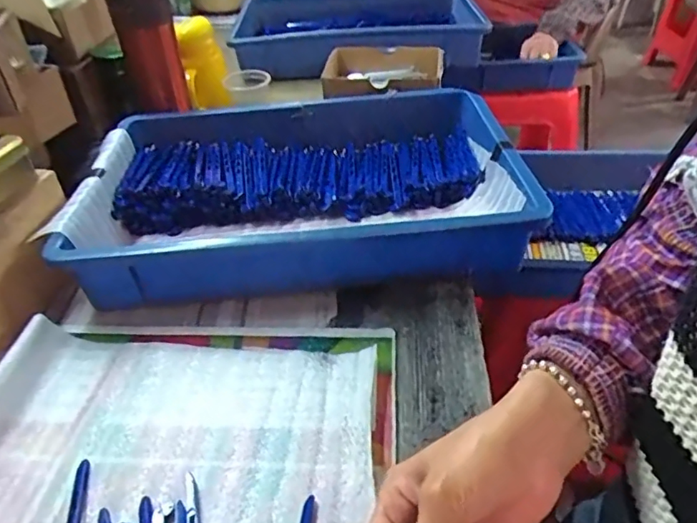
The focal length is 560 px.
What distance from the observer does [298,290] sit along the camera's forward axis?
1.708ft

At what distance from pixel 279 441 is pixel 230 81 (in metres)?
0.55

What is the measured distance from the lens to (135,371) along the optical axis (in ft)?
1.47

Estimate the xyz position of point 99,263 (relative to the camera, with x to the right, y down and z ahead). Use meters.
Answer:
(-0.207, 0.001, 0.463)

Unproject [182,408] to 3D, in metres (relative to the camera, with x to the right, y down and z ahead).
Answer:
(-0.125, 0.110, 0.420)

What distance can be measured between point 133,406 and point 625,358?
13.45 inches

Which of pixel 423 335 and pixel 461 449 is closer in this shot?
pixel 461 449

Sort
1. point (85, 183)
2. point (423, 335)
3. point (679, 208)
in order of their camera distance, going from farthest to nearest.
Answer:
1. point (85, 183)
2. point (423, 335)
3. point (679, 208)

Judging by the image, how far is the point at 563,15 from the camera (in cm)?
125.0

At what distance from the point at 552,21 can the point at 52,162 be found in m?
1.10

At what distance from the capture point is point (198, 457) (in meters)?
0.39

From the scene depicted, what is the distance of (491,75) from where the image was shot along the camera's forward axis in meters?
1.18

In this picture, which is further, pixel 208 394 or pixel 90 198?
pixel 90 198

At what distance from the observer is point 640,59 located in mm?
2438

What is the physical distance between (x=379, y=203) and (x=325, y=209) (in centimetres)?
5.9

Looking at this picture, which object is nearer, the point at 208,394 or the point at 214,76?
the point at 208,394

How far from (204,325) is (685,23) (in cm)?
236.2

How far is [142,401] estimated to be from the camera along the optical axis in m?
0.43

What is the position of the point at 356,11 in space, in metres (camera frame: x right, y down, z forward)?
(0.016, -0.474, 1.054)

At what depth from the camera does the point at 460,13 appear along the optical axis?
3.609 feet

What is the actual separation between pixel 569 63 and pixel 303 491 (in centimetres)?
113.2

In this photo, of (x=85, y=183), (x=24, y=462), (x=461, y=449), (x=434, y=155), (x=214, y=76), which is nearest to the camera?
(x=461, y=449)

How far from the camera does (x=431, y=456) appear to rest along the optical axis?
0.29 m
